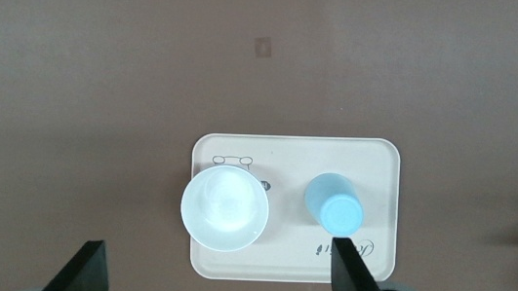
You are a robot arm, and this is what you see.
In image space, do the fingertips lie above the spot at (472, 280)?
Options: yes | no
yes
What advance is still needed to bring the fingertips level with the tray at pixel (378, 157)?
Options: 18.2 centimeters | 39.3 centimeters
39.3 centimeters
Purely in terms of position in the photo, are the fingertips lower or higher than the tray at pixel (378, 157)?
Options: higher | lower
lower
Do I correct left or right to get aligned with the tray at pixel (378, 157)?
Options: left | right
right
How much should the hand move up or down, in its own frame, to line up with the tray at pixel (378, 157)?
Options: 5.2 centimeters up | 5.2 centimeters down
5.2 centimeters down
